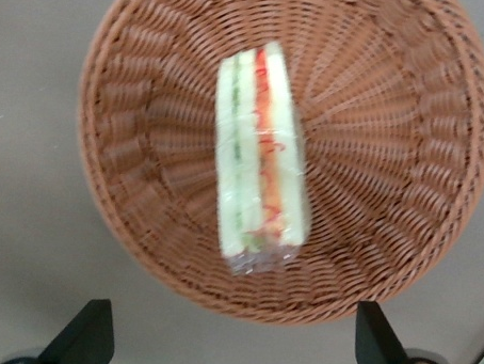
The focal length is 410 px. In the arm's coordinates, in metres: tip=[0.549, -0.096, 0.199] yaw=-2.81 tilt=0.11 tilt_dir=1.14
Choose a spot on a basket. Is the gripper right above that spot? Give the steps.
Basket: pixel (391, 83)
Going straight down, the gripper lands at: (255, 235)
Gap right in the image ≈ 0.094 m
Gap up in the image ≈ 0.080 m
Image right, in the arm's axes = (cos(yaw), sin(yaw)) = (cos(-2.81), sin(-2.81)) = (-0.946, -0.326)
Image up, in the arm's axes = (-sin(yaw), cos(yaw)) = (0.326, -0.946)
Move = gap right × image right + gap up × image up = 0.094 × (-0.946, -0.326) + 0.080 × (0.326, -0.946) = (-0.063, -0.106) m
Target = tip + move = (0.549, -0.096) + (-0.063, -0.106) = (0.486, -0.202) m
Length of the move = √((-0.063)² + (-0.106)²) = 0.123 m
Lined up (within 0.02 m)? 0.123 ≥ 0.02, so no
